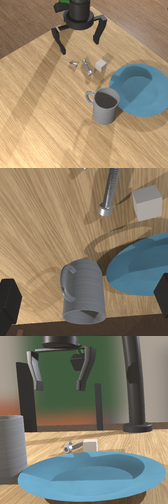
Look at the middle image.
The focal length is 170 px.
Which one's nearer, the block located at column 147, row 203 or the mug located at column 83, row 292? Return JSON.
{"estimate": "block"}
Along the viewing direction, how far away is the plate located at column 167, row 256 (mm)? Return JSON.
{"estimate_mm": 315}
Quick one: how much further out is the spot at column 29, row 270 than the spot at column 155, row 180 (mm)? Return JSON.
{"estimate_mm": 150}
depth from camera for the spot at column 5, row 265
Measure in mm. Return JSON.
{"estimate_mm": 342}
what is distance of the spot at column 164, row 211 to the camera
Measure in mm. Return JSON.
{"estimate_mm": 242}
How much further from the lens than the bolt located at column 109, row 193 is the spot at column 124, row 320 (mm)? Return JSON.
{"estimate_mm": 2262}
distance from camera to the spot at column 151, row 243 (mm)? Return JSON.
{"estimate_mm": 274}
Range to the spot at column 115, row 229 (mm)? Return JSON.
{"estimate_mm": 268}
